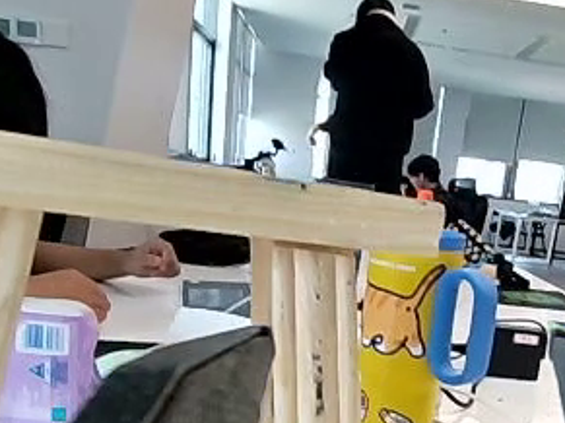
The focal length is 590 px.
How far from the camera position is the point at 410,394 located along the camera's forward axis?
47.4 centimetres

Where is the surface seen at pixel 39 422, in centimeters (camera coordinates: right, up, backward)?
(-18.1, -16.2, -47.4)

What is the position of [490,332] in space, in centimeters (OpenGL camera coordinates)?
(15.8, -9.2, -42.5)

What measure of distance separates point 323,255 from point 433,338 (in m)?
0.29

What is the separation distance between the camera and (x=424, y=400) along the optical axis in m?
0.48

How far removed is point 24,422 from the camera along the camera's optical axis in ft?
1.56

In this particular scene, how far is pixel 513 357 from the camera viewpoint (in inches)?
28.15

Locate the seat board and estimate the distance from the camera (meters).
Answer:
[63,183], 0.196 meters

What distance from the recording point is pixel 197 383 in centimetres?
7.2

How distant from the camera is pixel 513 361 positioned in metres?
0.71

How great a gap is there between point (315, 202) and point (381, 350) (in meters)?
0.31

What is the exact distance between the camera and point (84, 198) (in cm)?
19.6

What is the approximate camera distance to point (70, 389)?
0.47 metres
